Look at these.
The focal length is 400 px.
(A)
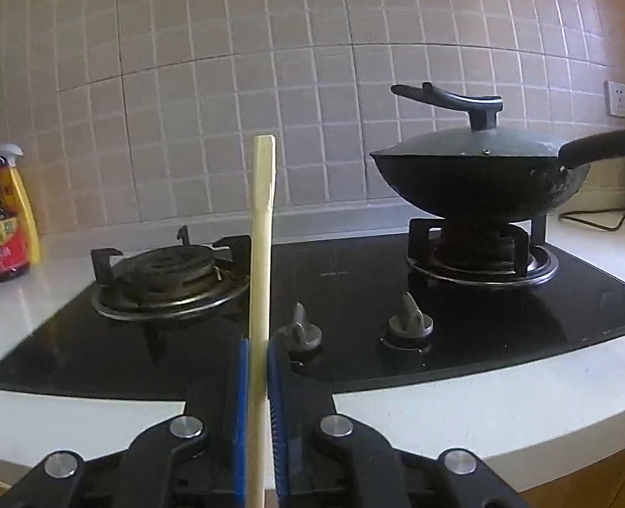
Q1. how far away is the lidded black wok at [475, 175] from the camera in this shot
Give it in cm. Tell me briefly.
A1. 38.4 cm from the camera.

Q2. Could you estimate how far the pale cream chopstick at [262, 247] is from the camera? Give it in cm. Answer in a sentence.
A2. The camera is 14.2 cm from the pale cream chopstick at [262, 247].

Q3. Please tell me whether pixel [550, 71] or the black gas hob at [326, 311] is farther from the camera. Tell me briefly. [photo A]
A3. Looks like pixel [550, 71].

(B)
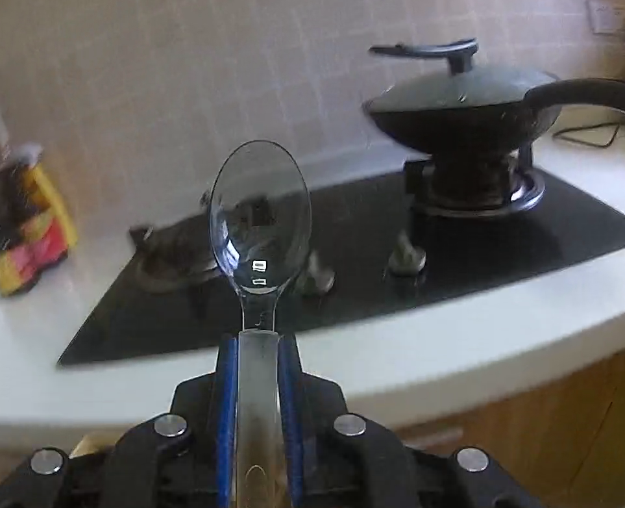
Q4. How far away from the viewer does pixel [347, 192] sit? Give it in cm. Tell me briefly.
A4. Approximately 70.1 cm.

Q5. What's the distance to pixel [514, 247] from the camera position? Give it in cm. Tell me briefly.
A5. About 41.5 cm from the camera.

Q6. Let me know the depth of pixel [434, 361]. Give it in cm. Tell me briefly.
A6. 30.4 cm, roughly.

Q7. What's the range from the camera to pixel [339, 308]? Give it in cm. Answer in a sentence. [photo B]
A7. I'd estimate 39.2 cm.

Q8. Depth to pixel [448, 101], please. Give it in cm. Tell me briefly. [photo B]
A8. 42.6 cm, roughly.

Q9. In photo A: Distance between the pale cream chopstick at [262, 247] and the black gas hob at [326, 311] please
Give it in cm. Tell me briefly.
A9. Roughly 28.1 cm in a straight line.

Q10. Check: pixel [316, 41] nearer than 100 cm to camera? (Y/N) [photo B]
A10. Y

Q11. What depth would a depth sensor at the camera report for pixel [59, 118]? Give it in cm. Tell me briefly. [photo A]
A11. Maybe 67.7 cm.

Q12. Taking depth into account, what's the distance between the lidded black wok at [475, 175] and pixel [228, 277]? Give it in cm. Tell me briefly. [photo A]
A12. Roughly 31.7 cm.

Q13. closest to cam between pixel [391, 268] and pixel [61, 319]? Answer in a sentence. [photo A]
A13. That's pixel [61, 319].

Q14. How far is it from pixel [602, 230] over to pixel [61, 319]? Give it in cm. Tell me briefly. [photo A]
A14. Close to 92.5 cm.

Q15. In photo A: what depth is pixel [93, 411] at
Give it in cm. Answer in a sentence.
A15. That's 26.0 cm.

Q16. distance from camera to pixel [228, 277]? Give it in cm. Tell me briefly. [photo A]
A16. Estimated at 49.5 cm.

